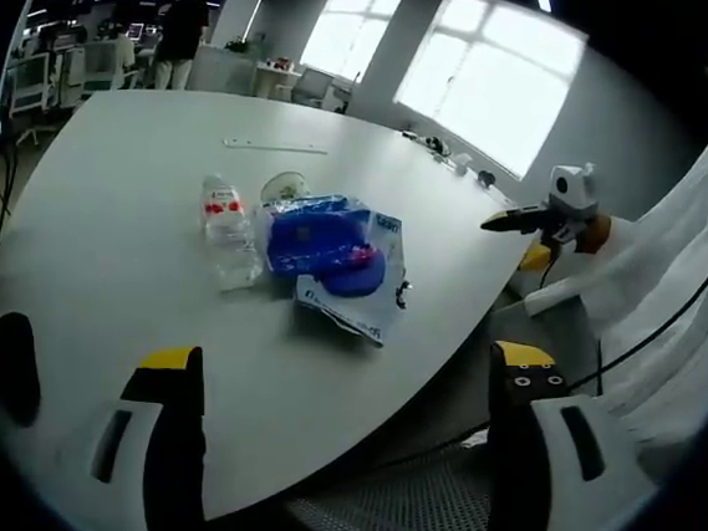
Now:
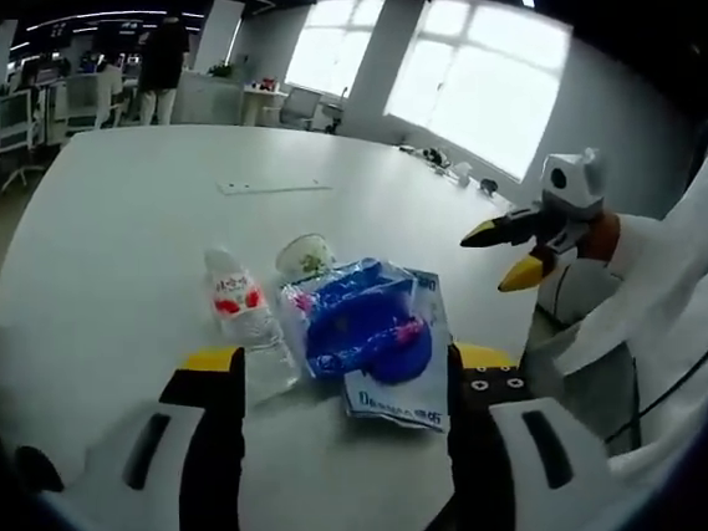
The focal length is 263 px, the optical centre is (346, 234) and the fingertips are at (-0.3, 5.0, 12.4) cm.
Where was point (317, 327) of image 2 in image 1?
[280, 228]
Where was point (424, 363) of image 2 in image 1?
[375, 286]
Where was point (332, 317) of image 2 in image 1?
[295, 226]
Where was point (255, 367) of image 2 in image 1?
[225, 258]
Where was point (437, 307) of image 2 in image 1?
[395, 246]
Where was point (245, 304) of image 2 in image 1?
[228, 207]
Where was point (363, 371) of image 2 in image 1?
[316, 278]
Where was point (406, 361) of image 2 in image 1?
[357, 280]
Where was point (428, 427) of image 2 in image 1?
[366, 337]
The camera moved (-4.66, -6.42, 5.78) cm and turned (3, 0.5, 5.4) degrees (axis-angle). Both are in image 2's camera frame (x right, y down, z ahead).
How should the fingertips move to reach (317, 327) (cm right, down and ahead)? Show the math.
In image 1: (280, 228)
Lens distortion: small
With the camera's turn undone = (280, 228) rotated by (-3, -0.5, -5.4) degrees = (278, 248)
Shift in y = 248 - 327 = -79 px
Pixels from centre = 248 - 234 = 14 px
Depth = (focal length · move down - pixels from centre · move ahead) / shift = (263 · (-6.42) - 14 · 5.78) / (-79) = (-1688.46 - 80.92) / (-79) = -1769.38 / (-79) = 22.4 cm
Right of the camera ≈ -2.6 cm
Down from the camera ≈ 8.3 cm
From the fingertips = (right, down, depth) - fingertips = (-2.6, 8.3, 22.4) - (-0.3, 5.0, 12.4) = (-2.3, 3.3, 10.0) cm
Is that point where the fingertips would close? no
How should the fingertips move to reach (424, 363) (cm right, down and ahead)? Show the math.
In image 1: (375, 286)
Lens distortion: too large to triangulate
Depth ≈ 24.9 cm
Right of the camera ≈ 8.4 cm
Down from the camera ≈ 13.9 cm
From the fingertips = (right, down, depth) - fingertips = (8.4, 13.9, 24.9) - (-0.3, 5.0, 12.4) = (8.7, 8.9, 12.5) cm
Is that point where the fingertips would close? no
